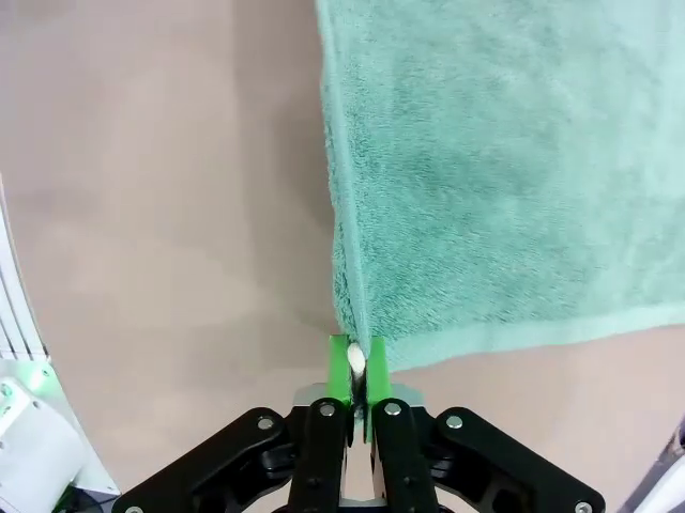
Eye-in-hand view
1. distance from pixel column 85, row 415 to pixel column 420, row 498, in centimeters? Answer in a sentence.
The vector from pixel column 85, row 415 to pixel column 420, row 498 has a length of 23.7 centimetres.
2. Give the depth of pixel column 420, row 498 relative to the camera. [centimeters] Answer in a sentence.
Seen from the camera, pixel column 420, row 498 lies at a depth of 7.3 centimetres.
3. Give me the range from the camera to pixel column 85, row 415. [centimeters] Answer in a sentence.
Pixel column 85, row 415 is at a depth of 20.4 centimetres.
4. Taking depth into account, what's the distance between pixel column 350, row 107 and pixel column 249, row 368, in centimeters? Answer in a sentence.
distance from pixel column 350, row 107 to pixel column 249, row 368 is roughly 14.1 centimetres
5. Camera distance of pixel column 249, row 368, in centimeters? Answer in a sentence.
Pixel column 249, row 368 sits 20.0 centimetres from the camera.
